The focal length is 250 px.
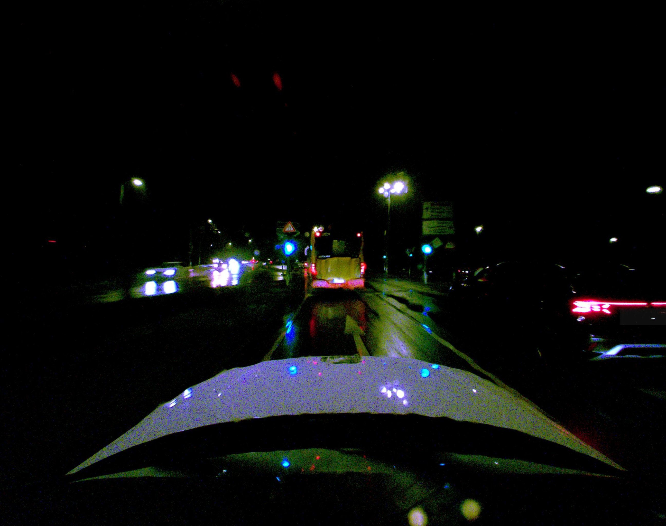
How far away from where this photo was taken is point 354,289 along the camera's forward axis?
1133 centimetres

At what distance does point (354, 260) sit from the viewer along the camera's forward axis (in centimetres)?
1124

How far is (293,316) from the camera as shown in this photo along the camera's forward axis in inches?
286

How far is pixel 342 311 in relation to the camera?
36.5 ft

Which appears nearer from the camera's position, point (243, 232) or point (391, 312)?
point (391, 312)

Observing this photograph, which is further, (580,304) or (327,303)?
(327,303)

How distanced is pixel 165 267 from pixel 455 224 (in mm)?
23171

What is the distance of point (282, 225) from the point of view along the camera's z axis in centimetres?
1632

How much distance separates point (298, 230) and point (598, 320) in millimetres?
14881

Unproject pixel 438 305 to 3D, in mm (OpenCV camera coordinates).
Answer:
(3454, 1487, 8507)

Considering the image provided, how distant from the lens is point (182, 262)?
22941mm

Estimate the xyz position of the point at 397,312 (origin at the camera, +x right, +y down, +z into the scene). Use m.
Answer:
(1.77, 1.49, 7.31)

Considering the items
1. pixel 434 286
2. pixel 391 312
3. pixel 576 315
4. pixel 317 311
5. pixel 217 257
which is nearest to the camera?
pixel 576 315

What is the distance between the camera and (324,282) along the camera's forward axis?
11.1 meters

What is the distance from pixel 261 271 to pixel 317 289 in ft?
16.5

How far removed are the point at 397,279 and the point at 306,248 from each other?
38669 millimetres

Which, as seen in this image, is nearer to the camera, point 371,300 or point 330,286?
point 371,300

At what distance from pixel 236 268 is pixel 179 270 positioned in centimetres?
1863

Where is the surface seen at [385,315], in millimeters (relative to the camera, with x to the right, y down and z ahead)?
(1332, 1500, 7020)

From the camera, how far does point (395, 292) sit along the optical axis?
12.3 meters

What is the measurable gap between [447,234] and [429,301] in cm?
954

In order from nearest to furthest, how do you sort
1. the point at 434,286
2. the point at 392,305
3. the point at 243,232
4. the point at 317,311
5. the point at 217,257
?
the point at 217,257, the point at 392,305, the point at 317,311, the point at 434,286, the point at 243,232

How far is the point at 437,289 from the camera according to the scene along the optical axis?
13.1 metres
